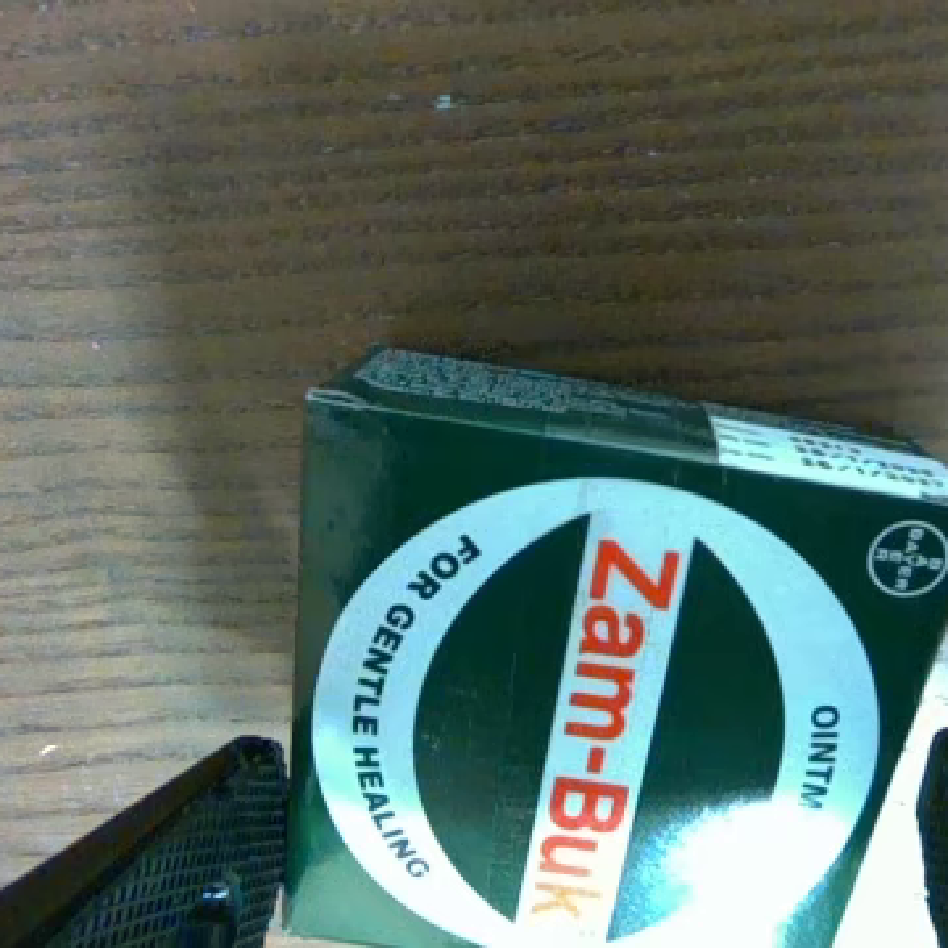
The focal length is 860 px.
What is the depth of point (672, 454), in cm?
7.6
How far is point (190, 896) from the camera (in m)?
0.075
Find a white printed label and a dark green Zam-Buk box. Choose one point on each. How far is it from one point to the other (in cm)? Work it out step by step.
White printed label: pixel (767, 448), depth: about 8.3 cm
Dark green Zam-Buk box: pixel (633, 578), depth: about 7.8 cm
Gap across the image: about 1.8 cm
Depth gap = 8.3 - 7.8 = 0.5 cm
Distance = sqrt(gap across the image^2 + depth gap^2) = sqrt(1.8^2 + 0.5^2) = 1.9 cm
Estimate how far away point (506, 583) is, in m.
0.079
